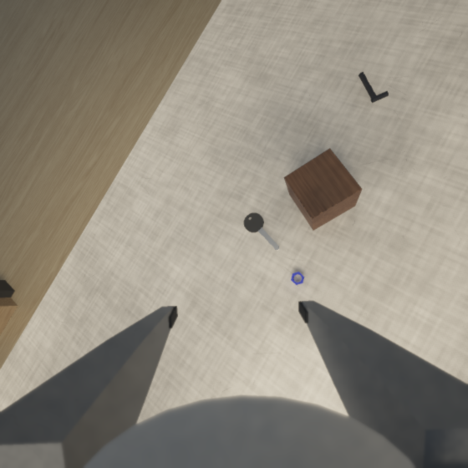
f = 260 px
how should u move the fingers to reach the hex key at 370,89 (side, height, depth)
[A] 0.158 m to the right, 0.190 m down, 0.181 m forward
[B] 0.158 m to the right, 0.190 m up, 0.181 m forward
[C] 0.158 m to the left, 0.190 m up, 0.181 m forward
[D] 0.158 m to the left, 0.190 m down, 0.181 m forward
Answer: B
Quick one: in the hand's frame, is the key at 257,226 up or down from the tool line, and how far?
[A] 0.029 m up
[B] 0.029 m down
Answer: A
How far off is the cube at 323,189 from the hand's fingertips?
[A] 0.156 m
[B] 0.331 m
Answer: A
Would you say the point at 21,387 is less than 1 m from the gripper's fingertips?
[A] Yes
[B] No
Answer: A
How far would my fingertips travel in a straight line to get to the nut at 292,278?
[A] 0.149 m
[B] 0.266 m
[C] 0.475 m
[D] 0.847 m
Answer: A
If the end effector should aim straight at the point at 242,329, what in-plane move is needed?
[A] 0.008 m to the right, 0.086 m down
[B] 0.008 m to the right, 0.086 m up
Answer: A
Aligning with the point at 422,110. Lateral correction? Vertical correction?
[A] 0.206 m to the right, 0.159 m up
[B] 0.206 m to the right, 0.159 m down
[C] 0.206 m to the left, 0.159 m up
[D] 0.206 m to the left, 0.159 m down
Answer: A
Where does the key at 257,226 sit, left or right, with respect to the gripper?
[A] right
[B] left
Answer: A
